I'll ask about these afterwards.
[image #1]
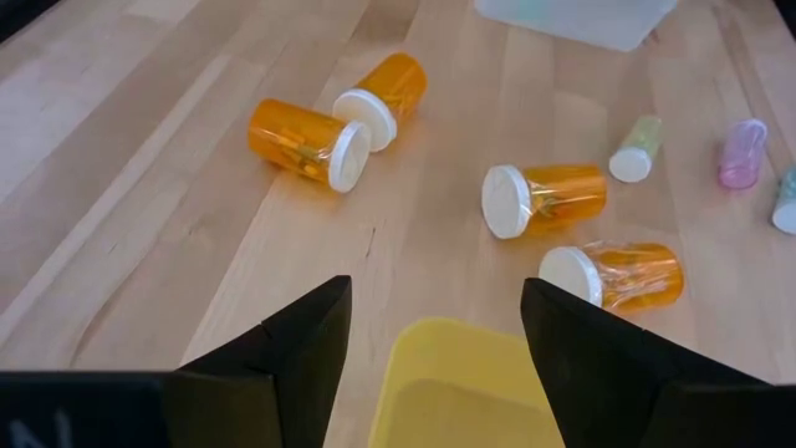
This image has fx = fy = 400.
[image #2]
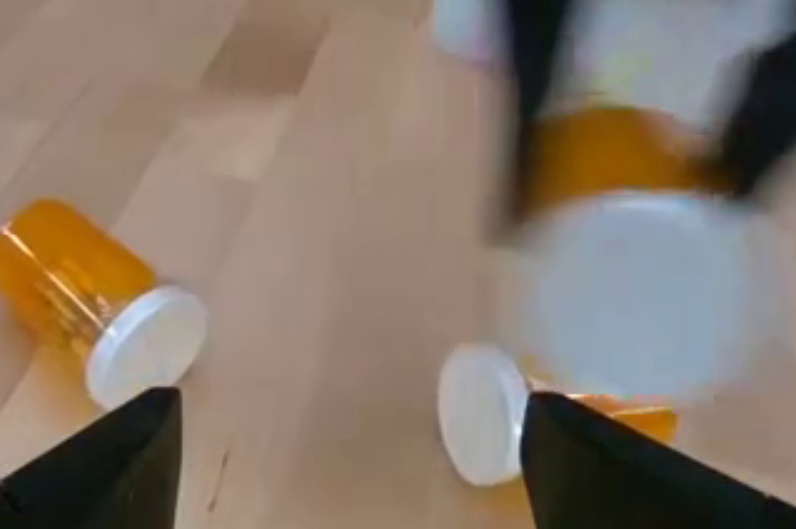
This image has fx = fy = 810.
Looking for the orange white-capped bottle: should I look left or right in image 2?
Left
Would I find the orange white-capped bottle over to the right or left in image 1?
Right
